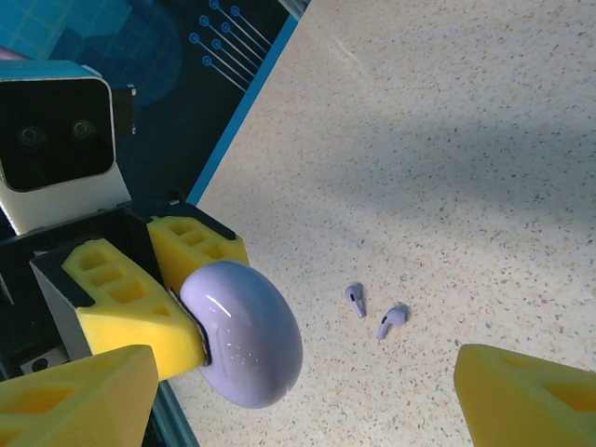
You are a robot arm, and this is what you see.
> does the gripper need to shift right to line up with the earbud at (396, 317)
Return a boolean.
True
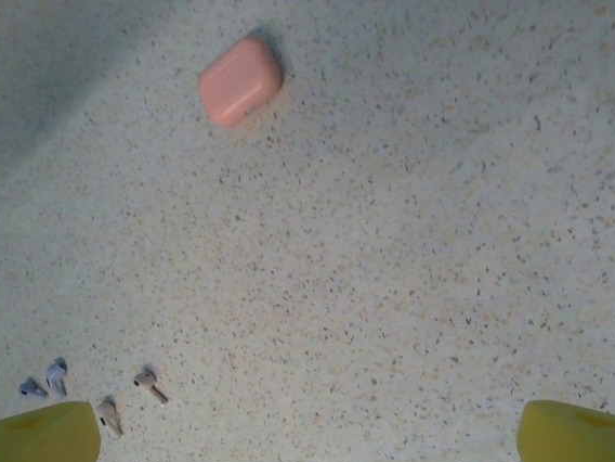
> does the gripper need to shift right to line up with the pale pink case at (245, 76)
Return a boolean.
False
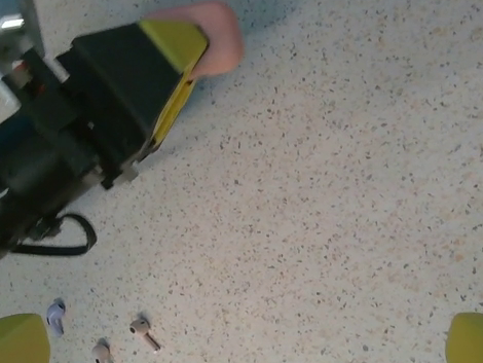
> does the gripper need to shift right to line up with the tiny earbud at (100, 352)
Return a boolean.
False
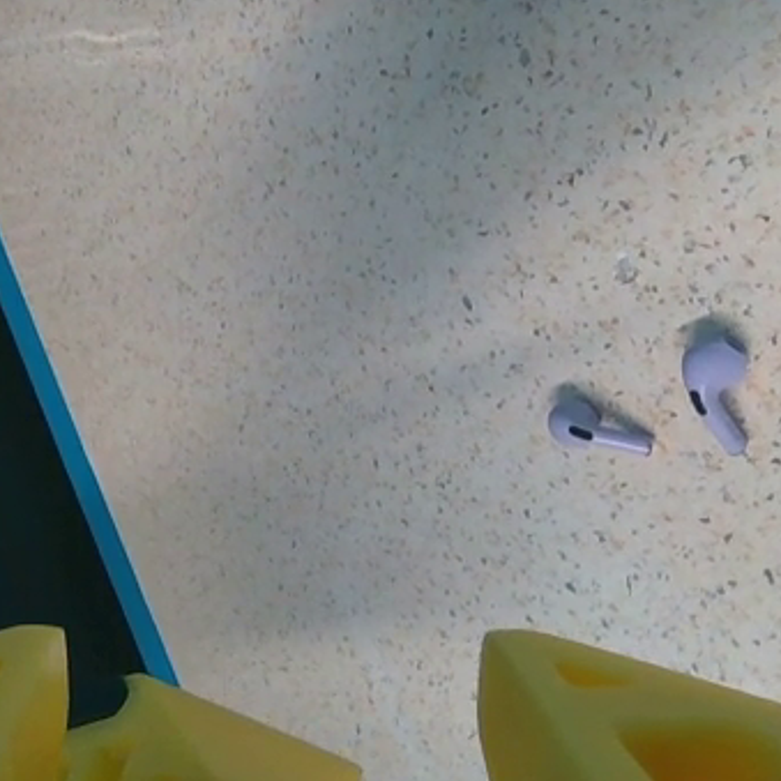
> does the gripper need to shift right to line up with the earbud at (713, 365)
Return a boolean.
True
